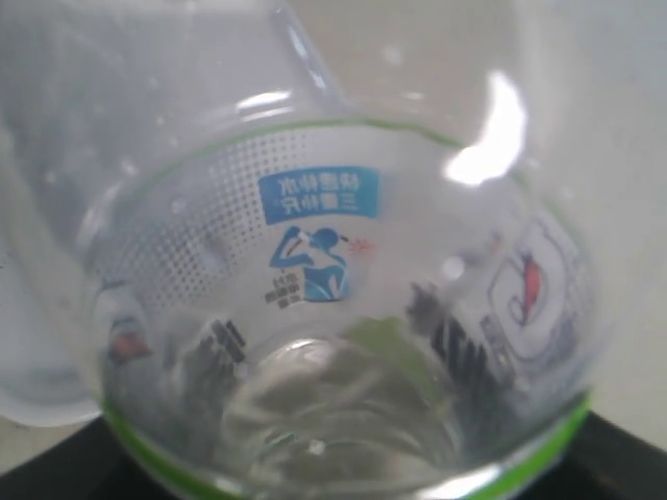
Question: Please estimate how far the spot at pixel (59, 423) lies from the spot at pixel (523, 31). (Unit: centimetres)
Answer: About 33.3 cm

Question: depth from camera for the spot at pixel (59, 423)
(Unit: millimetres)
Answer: About 165 mm

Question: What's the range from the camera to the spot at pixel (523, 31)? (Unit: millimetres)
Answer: About 337 mm

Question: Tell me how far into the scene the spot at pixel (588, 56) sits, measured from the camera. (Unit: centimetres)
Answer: About 34.5 cm

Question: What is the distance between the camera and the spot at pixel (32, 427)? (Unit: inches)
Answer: About 6.6 in

